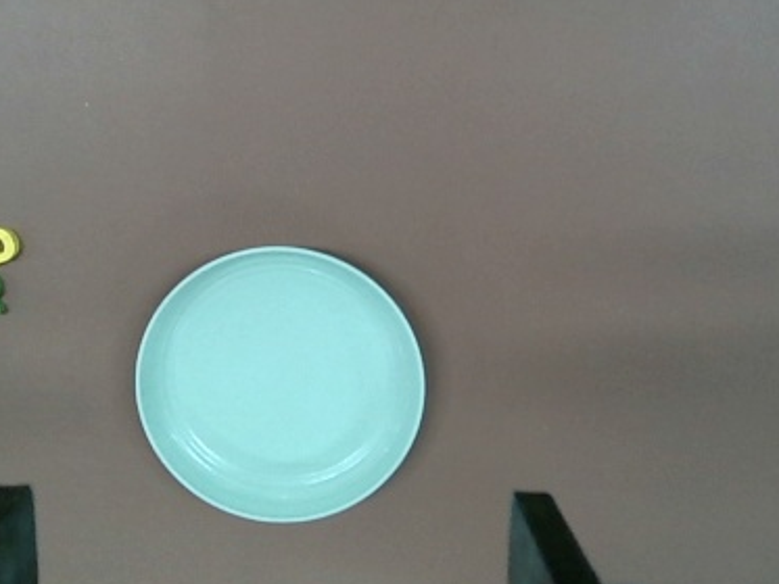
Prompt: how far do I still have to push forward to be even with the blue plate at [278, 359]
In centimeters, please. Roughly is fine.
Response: Looks like 40 centimeters.

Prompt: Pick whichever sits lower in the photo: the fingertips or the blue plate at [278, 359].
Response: The fingertips are lower in the photo.

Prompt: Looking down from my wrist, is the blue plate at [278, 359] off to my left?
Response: Yep.

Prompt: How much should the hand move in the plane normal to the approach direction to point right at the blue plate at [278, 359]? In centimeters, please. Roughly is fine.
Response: Go 2 centimeters to the left and 9 centimeters down.

